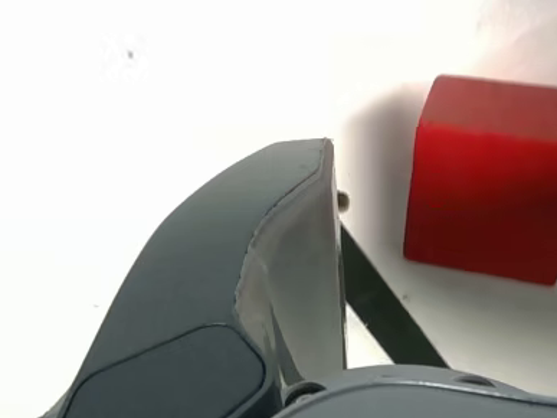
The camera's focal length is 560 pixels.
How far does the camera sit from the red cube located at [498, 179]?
128 millimeters
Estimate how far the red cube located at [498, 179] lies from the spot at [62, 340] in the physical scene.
248 millimeters
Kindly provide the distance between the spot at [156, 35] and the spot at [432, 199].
110 millimeters
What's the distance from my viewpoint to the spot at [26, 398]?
344 millimeters
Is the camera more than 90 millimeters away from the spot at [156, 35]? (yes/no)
yes
